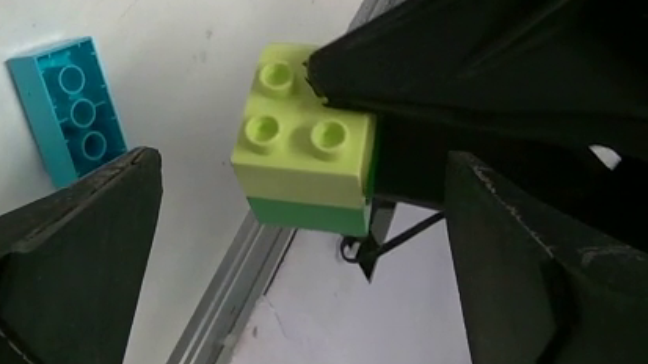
what depth is the lime-green brick at (305,152) at
Use centimeters.
Answer: 14.6
